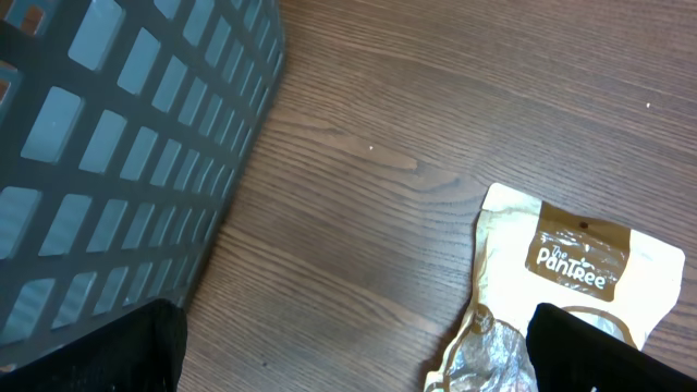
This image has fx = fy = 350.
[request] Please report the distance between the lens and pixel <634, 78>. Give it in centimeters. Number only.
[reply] 30.5
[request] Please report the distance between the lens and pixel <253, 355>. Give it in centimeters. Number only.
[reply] 31.3
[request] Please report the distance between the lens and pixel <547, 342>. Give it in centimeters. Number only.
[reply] 8.7
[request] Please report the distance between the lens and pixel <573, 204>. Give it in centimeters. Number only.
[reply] 29.8
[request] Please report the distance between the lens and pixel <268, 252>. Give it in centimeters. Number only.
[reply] 32.2
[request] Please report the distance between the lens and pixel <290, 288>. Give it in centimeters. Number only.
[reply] 31.6
